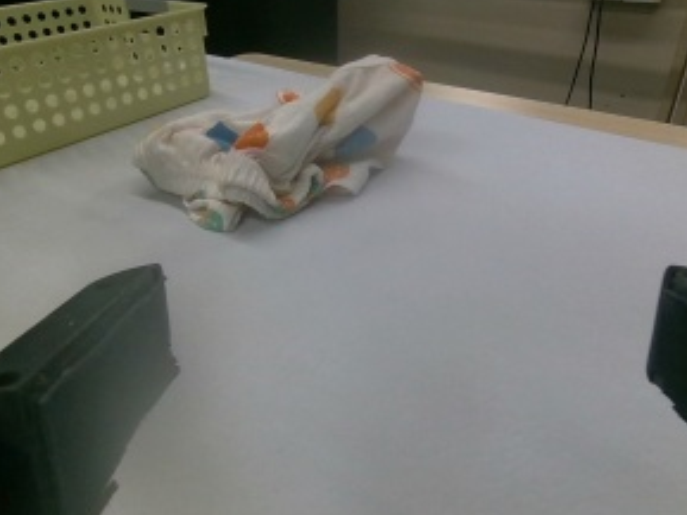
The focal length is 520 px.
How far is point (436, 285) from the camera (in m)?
0.254
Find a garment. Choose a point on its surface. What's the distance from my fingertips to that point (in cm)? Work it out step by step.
Where the fingertips would meet: pixel (401, 279), depth ~ 11.2 cm
Garment: pixel (262, 160), depth ~ 29.4 cm
Ahead = object depth - fingertip depth = 29.4 - 11.2 = 18.2 cm
Right of the fingertips ~ -6.4 cm
Down from the fingertips ~ -5.7 cm
Distance = sqrt(ahead**2 + right**2 + down**2) = sqrt(18.2**2 + (-6.4)**2 + (-5.7)**2) = 20.1 cm
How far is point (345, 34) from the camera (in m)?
1.666
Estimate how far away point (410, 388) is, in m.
0.201
